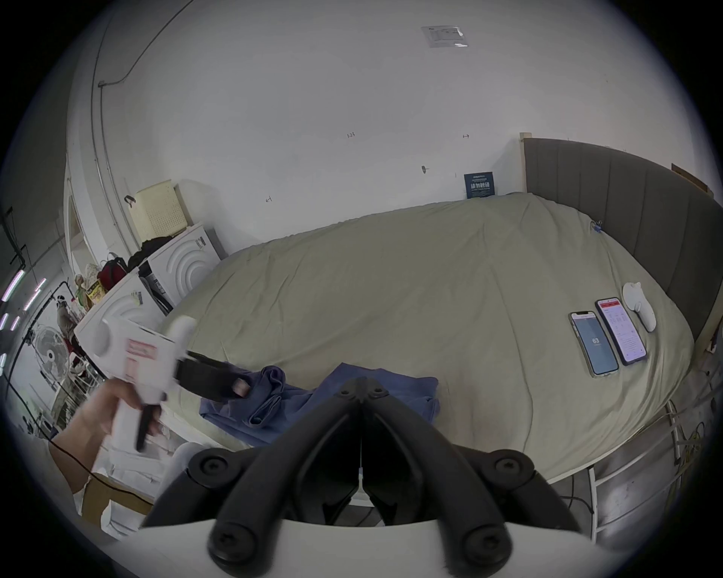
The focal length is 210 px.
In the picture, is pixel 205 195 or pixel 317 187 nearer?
pixel 317 187

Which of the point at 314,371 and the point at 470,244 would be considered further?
the point at 470,244

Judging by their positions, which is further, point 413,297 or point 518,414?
point 413,297

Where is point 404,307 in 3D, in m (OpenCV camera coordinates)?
(0.092, 0.039, 0.451)

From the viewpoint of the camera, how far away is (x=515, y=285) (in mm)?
394

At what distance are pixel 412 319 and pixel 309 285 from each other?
13.95 inches

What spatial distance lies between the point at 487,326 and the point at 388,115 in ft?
3.692

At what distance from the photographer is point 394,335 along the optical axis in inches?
15.65

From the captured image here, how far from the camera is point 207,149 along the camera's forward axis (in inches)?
41.66

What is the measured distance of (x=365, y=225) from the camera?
992mm

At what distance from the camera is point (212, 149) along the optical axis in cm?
105.8

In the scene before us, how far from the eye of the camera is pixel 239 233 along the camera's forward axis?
1445 mm

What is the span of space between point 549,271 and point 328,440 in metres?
0.571

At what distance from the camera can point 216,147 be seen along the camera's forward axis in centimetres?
104.9

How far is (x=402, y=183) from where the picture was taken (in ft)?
3.591

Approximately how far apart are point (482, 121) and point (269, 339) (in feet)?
4.547

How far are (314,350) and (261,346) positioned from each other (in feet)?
0.517

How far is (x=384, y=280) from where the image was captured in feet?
1.814

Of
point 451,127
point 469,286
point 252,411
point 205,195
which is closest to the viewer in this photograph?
point 252,411

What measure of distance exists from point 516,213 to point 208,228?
6.797 feet

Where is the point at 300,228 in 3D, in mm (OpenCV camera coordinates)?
(-410, -406, 1350)

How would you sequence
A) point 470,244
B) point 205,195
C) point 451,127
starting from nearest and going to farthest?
1. point 470,244
2. point 451,127
3. point 205,195

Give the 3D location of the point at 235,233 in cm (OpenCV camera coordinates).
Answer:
(-98.6, -43.4, 144.8)
